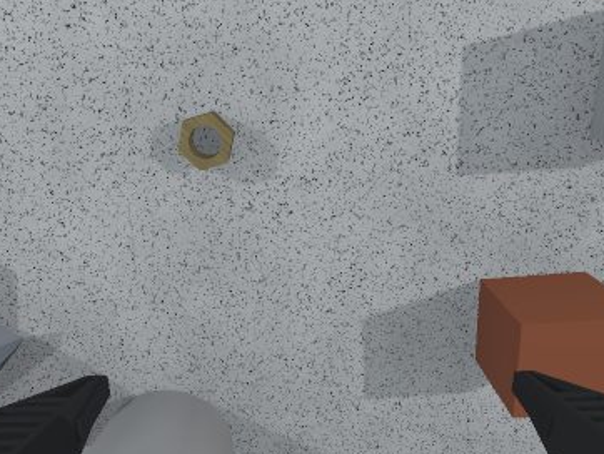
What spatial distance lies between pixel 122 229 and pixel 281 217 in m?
0.067

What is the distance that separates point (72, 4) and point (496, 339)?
208 millimetres

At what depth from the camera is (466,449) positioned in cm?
25.6

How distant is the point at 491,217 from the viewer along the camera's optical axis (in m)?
0.220

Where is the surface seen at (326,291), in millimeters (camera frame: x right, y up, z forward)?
(11, -29, 227)

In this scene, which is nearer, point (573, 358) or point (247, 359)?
point (573, 358)

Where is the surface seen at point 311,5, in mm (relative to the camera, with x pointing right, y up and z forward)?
(3, 80, 194)

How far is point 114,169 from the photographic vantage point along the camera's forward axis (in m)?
0.209

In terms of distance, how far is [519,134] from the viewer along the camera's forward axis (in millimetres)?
210

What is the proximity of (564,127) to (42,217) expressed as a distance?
21.6cm

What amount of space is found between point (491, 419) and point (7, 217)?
0.791 feet

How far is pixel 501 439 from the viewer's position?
25.4 cm

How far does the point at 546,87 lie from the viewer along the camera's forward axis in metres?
0.205

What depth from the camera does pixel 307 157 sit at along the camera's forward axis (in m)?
0.210

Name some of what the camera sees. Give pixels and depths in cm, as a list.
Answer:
- block (559,334): 18.8 cm
- nut (191,147): 19.9 cm

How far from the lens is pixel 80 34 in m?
0.194
